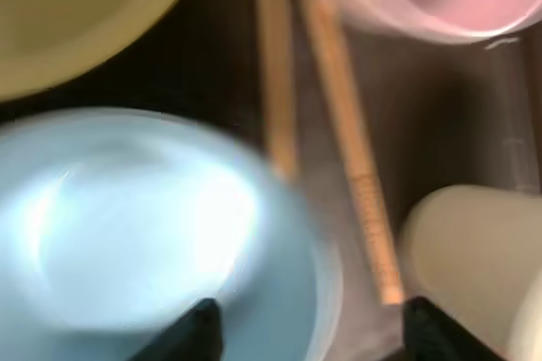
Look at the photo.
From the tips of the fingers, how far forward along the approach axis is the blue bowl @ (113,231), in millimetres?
46 millimetres.
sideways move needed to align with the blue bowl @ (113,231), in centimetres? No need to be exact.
7 centimetres left, more or less.
